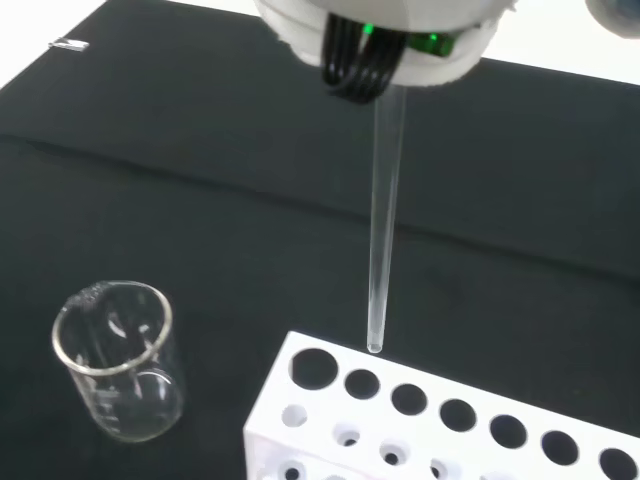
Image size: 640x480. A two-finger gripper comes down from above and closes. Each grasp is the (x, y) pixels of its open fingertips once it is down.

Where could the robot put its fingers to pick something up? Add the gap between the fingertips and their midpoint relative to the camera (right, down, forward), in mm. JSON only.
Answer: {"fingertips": [[47, 375], [189, 322]], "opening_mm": 90, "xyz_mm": [-129, 69, 394]}

